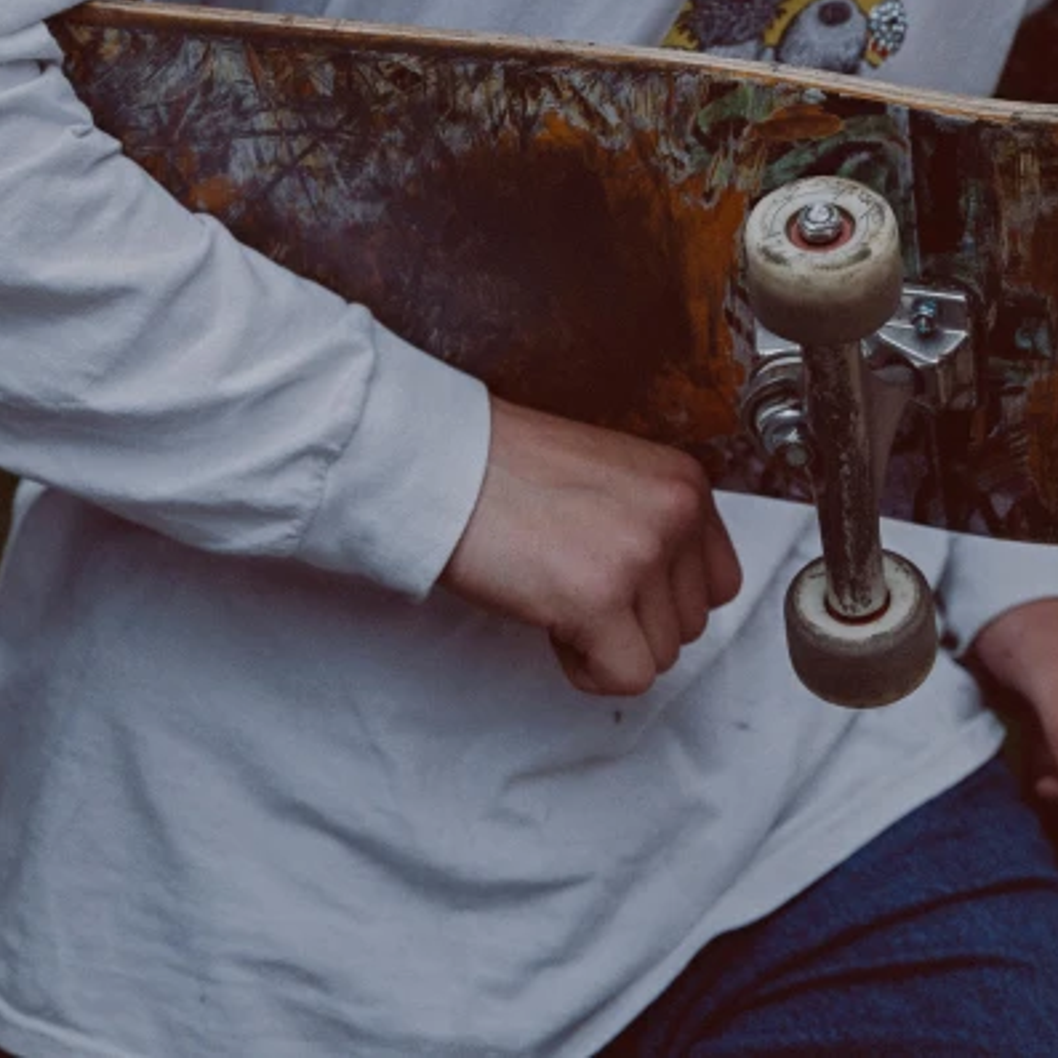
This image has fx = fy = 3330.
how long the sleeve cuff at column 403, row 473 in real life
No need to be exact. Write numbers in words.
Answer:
Three inches.
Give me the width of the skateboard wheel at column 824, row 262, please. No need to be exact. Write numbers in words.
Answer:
Two inches.
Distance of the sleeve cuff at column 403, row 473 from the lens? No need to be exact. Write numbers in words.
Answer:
Fifty-one inches.
